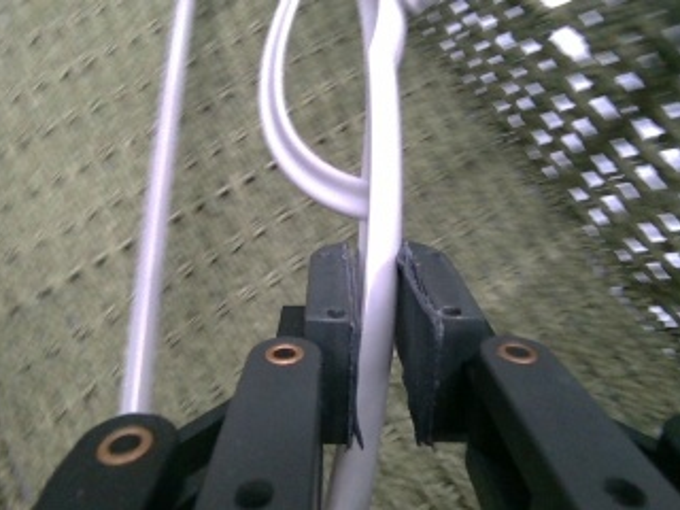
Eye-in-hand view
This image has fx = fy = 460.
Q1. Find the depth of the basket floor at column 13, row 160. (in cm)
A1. About 20.7 cm.

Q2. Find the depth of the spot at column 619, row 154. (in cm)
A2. About 16.5 cm.

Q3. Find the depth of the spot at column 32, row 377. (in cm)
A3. About 17.9 cm.

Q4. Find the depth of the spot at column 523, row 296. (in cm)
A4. About 19.7 cm.

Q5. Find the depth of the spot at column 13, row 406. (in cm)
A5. About 17.5 cm.

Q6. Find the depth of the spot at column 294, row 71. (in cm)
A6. About 22.7 cm.

